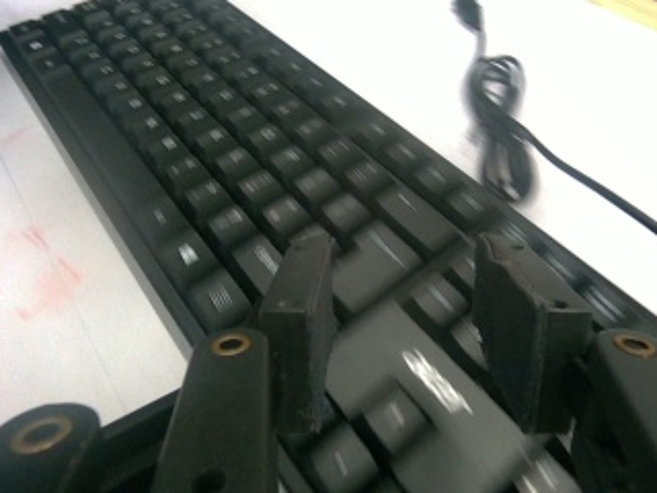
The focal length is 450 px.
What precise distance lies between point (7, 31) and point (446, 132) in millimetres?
264

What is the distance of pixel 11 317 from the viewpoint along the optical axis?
17.9 centimetres

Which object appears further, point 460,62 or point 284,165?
point 460,62

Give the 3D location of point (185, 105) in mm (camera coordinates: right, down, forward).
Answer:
(-68, -68, 220)

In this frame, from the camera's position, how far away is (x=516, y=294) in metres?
0.078

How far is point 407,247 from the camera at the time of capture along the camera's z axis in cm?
16.2

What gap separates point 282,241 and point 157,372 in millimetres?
64

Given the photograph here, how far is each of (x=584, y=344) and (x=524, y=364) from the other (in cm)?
1.0

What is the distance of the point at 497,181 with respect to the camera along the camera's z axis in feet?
0.668

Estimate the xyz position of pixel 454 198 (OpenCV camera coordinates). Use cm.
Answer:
(5.1, -1.9, 17.5)

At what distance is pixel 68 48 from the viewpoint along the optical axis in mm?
259

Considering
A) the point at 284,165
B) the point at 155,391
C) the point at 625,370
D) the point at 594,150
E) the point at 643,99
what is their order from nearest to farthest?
the point at 625,370
the point at 155,391
the point at 284,165
the point at 594,150
the point at 643,99

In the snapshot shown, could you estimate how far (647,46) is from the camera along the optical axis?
0.946 ft

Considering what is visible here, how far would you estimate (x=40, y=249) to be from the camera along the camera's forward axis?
0.198 meters

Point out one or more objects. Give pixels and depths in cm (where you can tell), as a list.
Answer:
- keyboard (239, 155): 19.6 cm
- cable (504, 132)

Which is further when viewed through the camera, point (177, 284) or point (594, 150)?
point (594, 150)

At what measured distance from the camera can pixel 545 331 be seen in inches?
2.75

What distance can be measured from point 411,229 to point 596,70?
0.204 m
